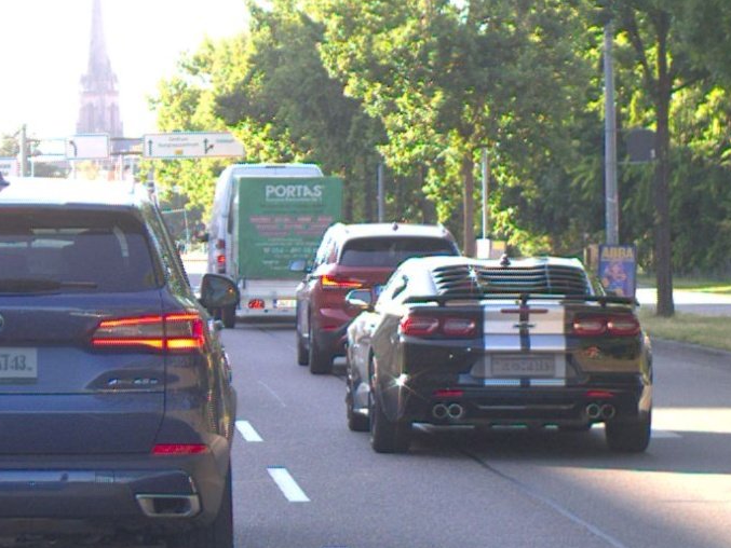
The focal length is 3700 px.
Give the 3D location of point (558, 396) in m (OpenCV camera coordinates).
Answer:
(1.25, 0.78, 24.03)

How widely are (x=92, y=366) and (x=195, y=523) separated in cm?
74

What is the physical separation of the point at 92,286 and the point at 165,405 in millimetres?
687

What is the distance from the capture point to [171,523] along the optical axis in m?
14.2

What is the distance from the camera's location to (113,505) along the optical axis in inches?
561

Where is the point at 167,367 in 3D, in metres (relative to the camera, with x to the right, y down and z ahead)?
(-0.77, 0.36, 14.34)

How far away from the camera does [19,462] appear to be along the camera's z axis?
14232 mm

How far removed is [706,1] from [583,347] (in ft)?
79.0

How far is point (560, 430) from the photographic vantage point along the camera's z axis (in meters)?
24.6

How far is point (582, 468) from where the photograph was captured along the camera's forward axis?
24.0 meters

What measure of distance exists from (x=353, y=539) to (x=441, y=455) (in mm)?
6573

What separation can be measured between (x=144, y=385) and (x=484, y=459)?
10788mm

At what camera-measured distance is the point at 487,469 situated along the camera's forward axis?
23.8m

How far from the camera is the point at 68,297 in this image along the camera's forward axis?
14291 mm

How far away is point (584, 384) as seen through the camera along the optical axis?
78.6 ft

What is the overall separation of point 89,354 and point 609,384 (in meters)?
10.0

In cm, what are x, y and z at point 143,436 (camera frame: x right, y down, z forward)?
(-86, 62, 1428)

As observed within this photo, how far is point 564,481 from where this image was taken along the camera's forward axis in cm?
2268
